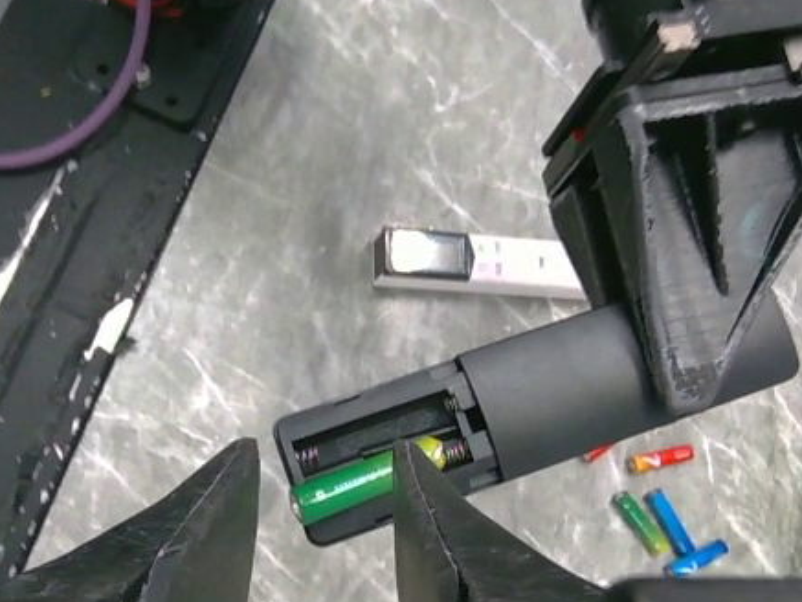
does the green battery at [637, 518] fall within 20 cm of gripper tips
Yes or no?

No

